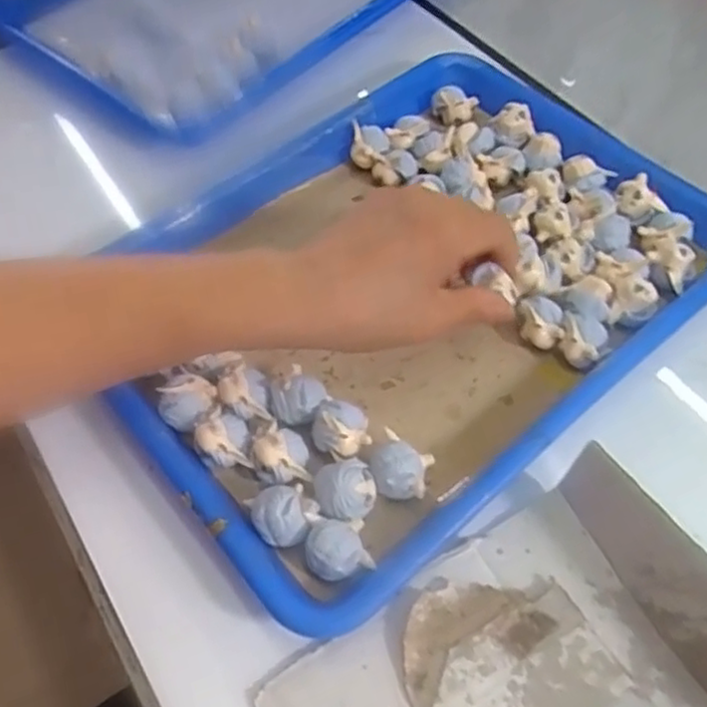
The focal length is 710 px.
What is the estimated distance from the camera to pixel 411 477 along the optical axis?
323 millimetres

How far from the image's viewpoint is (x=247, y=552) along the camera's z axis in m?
0.31

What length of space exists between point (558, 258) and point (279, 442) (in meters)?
0.19

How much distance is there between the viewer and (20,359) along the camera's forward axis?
0.29m

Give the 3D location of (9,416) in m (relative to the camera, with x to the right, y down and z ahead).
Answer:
(-0.149, 0.027, 0.308)

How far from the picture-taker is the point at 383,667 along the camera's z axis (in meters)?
0.30

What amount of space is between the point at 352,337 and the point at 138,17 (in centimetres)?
37.4

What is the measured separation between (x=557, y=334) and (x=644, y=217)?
0.10 metres

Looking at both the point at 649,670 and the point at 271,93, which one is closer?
the point at 649,670

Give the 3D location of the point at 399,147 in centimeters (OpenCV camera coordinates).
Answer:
(3.0, -13.4, 46.2)

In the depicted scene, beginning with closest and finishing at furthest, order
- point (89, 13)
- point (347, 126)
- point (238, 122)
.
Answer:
point (347, 126) < point (238, 122) < point (89, 13)

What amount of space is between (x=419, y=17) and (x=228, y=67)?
0.17m

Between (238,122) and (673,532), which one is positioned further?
(238,122)

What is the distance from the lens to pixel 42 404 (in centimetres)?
31.2

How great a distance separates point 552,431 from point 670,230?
15.6 centimetres

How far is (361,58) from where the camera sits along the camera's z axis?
54.5cm

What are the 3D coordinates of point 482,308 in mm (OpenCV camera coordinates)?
(64, -22, 350)

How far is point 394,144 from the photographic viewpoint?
0.46 meters

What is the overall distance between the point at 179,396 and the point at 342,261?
0.11m

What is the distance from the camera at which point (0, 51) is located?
21.34 inches

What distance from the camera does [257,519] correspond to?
31.5 centimetres

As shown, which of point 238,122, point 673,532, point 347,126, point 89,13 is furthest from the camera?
point 89,13

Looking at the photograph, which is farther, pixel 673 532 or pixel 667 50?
pixel 667 50
